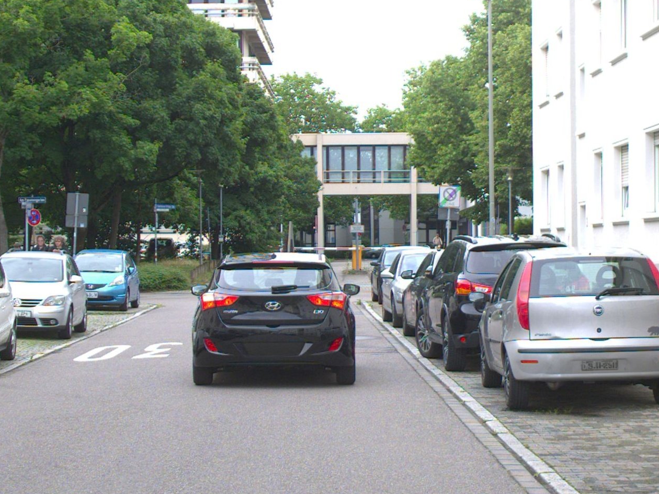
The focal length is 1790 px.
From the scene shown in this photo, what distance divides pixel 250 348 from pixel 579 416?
3947mm

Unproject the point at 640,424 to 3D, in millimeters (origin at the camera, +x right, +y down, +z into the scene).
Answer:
(2677, 1516, 15434)

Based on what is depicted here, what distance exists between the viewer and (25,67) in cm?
6152

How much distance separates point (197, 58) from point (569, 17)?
2798cm

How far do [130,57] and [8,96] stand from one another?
8.11 meters

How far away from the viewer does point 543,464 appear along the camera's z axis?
41.1 ft

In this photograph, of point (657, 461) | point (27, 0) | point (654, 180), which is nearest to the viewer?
point (657, 461)

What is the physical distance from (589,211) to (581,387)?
78.5ft

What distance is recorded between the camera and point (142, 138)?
65.4 m

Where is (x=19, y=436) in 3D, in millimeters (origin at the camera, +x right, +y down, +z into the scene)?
(-2627, 1594, 15146)

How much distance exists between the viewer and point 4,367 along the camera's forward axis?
23903 millimetres

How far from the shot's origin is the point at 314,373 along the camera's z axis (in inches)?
755

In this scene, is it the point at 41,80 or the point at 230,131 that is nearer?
the point at 41,80

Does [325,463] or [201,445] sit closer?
[325,463]

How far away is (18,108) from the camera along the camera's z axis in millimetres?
61574

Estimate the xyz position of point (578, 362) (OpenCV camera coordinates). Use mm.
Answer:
(2236, 1029, 16079)

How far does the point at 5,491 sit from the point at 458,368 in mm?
11874

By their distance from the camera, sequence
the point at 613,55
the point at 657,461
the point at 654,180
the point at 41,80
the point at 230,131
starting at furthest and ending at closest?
the point at 230,131
the point at 41,80
the point at 613,55
the point at 654,180
the point at 657,461

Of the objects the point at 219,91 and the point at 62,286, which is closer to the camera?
the point at 62,286

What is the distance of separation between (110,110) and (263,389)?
4417 cm

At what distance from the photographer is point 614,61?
3719 cm

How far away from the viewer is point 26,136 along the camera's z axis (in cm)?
7043

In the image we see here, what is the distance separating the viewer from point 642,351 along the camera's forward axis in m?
16.1
